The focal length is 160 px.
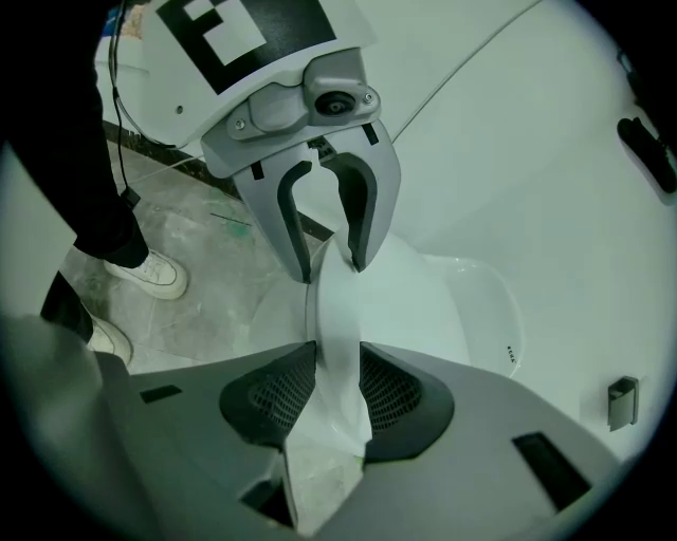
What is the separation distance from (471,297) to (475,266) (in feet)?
0.327

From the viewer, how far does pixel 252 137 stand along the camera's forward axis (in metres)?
0.062

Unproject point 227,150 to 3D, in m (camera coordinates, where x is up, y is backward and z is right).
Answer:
(0.063, -0.065, -0.060)

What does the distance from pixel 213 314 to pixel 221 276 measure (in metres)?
0.118

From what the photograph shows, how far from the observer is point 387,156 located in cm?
8.8

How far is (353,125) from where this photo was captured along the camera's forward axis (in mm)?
73

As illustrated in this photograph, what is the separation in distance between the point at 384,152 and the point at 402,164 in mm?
590

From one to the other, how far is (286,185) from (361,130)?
0.184 feet

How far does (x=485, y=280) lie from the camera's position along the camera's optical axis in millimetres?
377

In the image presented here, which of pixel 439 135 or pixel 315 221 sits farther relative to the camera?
pixel 315 221

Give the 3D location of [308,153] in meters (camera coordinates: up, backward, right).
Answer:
(0.065, -0.079, -0.017)

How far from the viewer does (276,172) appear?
0.265ft

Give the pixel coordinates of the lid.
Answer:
(412, 306)

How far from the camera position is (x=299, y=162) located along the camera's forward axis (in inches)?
3.19

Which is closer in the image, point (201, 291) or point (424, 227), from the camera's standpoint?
point (201, 291)

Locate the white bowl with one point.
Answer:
(492,306)

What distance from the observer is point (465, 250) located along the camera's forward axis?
2.303 feet

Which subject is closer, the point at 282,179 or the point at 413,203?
the point at 282,179

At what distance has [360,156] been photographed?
85 millimetres
